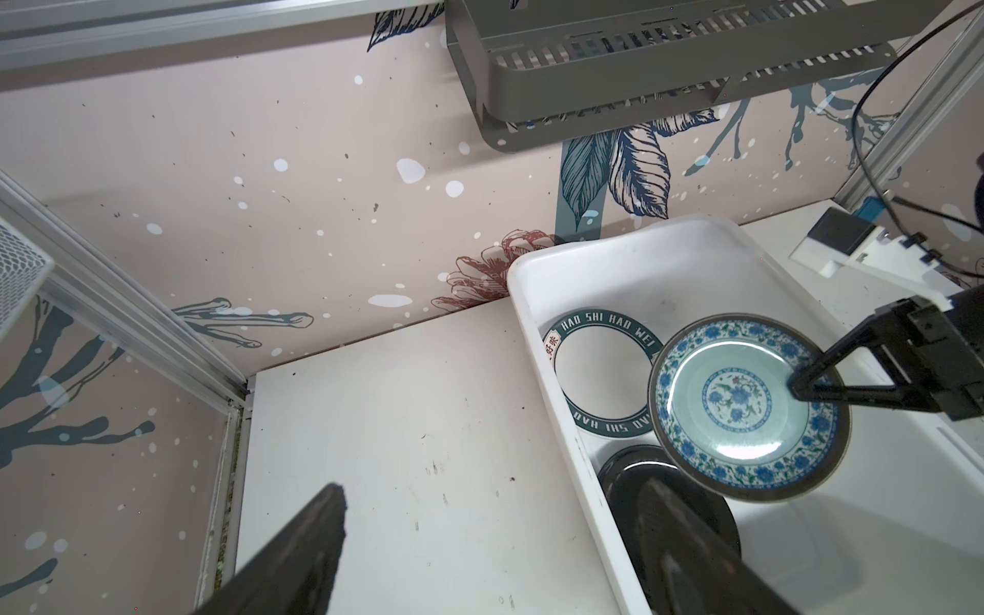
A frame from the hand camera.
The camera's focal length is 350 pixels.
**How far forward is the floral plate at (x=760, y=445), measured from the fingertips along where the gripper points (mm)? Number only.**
154

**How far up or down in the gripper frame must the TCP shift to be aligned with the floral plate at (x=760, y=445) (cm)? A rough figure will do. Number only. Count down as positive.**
16

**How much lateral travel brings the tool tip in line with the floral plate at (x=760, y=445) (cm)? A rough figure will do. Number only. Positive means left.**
-24

